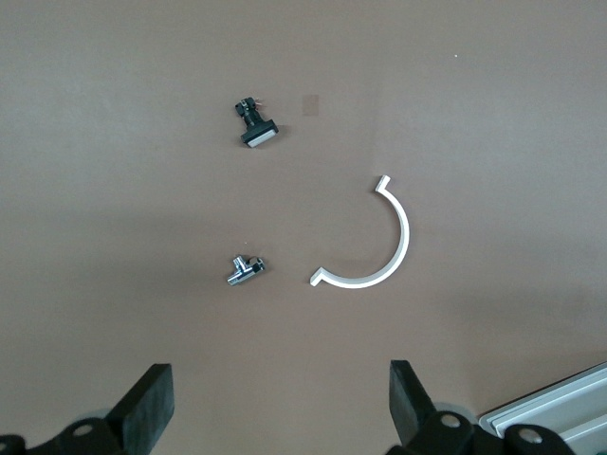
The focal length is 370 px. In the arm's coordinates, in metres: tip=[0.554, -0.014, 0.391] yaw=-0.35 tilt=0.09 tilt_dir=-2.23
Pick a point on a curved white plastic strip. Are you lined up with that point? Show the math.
Curved white plastic strip: pixel (323, 275)
Going straight down, the gripper lands at: (307, 227)
Offset right in the picture ≈ 0.025 m
Offset up in the picture ≈ -0.071 m
Picture right, in the arm's axes = (cos(yaw), sin(yaw)) = (cos(-0.35), sin(-0.35)) = (0.939, -0.343)
Picture up, in the arm's axes = (-sin(yaw), cos(yaw)) = (0.343, 0.939)
Move = offset right × picture right + offset up × picture up = 0.025 × (0.939, -0.343) + (-0.071) × (0.343, 0.939) = (-0.001, -0.075) m
Target = tip + move = (0.554, -0.014) + (-0.001, -0.075) = (0.553, -0.089) m
Length of the move = √((-0.001)² + (-0.075)²) = 0.075 m
Lined up (within 0.02 m)? 0.075 ≥ 0.02, so no
